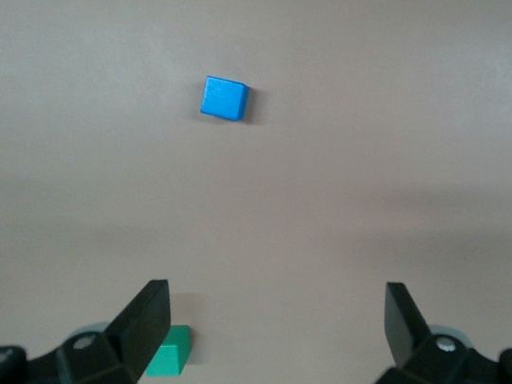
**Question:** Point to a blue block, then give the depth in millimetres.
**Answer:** (225, 99), 474 millimeters

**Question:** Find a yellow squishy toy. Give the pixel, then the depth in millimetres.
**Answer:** I don't see the yellow squishy toy anywhere in the frame.

